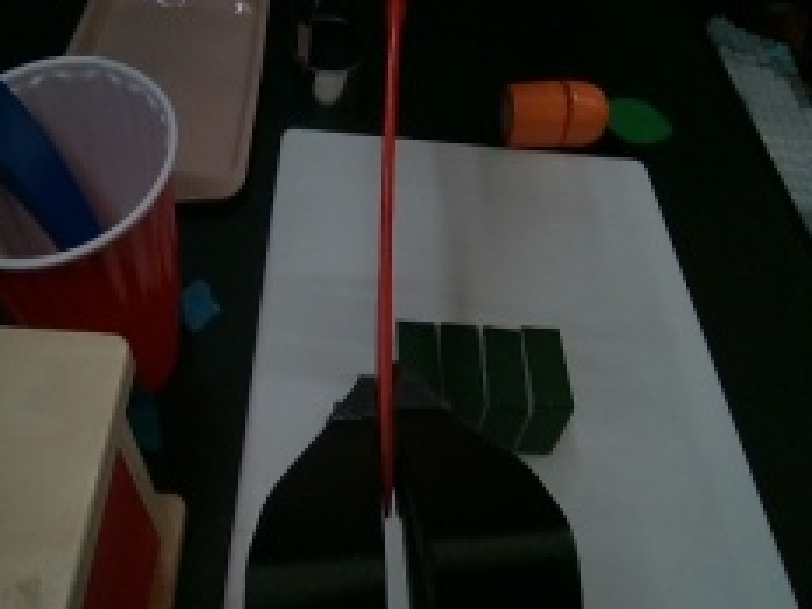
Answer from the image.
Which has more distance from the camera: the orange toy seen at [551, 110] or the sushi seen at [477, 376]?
Looks like the orange toy.
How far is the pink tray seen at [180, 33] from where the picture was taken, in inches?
The camera is 16.2 inches from the pink tray seen at [180, 33].
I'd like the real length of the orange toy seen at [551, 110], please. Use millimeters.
Somewhere around 72 millimeters.
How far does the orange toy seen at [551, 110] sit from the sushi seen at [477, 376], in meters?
Best guess: 0.191 meters.
